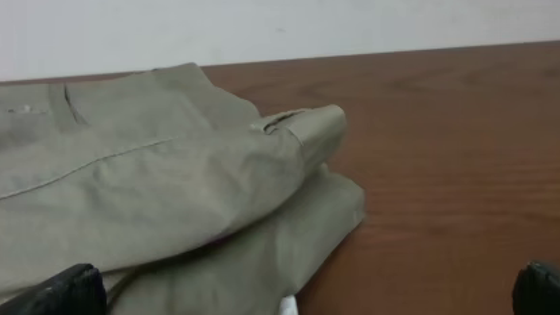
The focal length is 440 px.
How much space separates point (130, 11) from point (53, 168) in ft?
1.452

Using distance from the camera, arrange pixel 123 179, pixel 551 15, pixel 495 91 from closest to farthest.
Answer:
pixel 123 179 < pixel 495 91 < pixel 551 15

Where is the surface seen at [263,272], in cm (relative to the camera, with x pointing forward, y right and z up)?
(22.7, -0.8, -5.8)

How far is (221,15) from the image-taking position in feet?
1.904

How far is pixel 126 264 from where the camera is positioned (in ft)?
0.561

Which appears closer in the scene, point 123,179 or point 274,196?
point 123,179

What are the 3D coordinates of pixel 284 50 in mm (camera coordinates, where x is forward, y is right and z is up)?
(612, 6, 150)

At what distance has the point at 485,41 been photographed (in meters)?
0.611

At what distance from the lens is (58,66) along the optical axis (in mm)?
619

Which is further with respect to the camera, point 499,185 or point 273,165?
point 499,185

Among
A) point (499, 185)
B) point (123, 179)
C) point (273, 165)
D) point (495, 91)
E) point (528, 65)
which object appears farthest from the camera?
point (528, 65)

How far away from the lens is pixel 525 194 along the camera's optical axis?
35.3 centimetres

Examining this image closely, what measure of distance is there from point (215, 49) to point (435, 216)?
1.292ft

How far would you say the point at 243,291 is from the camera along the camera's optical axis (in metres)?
0.216

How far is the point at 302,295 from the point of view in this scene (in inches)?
11.55

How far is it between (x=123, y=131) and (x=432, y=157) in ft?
0.920

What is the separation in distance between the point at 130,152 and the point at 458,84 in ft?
1.426

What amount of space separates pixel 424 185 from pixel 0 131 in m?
0.306

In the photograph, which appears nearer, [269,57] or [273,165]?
[273,165]

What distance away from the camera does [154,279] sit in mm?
192

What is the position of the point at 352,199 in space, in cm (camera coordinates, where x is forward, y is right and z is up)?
(32.4, 5.4, -3.1)

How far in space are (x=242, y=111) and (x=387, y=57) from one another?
0.372m

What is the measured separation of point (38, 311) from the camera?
0.255ft
